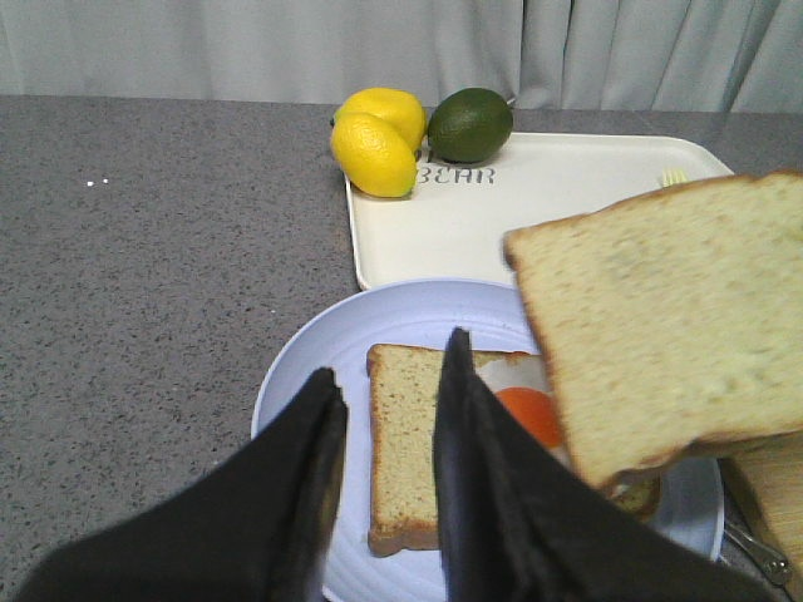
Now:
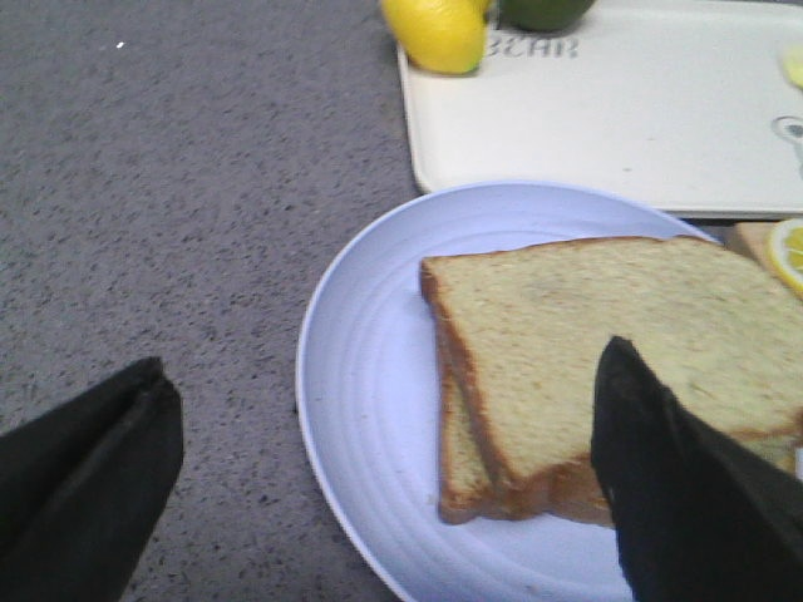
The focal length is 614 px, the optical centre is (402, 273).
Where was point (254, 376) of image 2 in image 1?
[214, 449]
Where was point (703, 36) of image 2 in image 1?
[600, 163]
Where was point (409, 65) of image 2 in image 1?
[354, 192]
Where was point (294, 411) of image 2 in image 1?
hidden
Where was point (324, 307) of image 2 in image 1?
[275, 385]
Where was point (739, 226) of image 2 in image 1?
hidden
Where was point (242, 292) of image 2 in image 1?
[206, 381]
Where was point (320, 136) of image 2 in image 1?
[277, 250]
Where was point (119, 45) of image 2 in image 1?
[104, 181]
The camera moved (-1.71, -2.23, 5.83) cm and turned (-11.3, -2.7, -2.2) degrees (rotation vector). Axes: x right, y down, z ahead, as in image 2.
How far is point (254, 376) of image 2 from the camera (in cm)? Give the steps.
In image 1: (214, 449)
Lens distortion: small
With the camera's turn undone = (214, 449) rotated by (11.3, 2.7, 2.2) degrees = (247, 316)
Parallax in y = 316 - 376 = -60 px
Pixels from centre = 316 - 273 = 43 px
Depth = (focal length * move down - pixels from centre * move ahead) / parallax = (614 * (-2.23) - 43 * 5.83) / (-60) = (-1369.22 - 250.69) / (-60) = -1619.91 / (-60) = 27.0 cm
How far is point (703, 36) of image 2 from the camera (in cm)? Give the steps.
In image 1: (600, 163)
Lens distortion: small
With the camera's turn undone = (600, 163) rotated by (11.3, 2.7, 2.2) degrees = (652, 38)
Parallax in x = 652 - 703 = -51 px
Pixels from centre = 652 - 402 = 250 px
Depth = (focal length * move right - pixels from centre * move ahead) / parallax = (614 * (-1.71) - 250 * 5.83) / (-51) = (-1049.94 - 1457.5) / (-51) = -2507.44 / (-51) = 49.2 cm
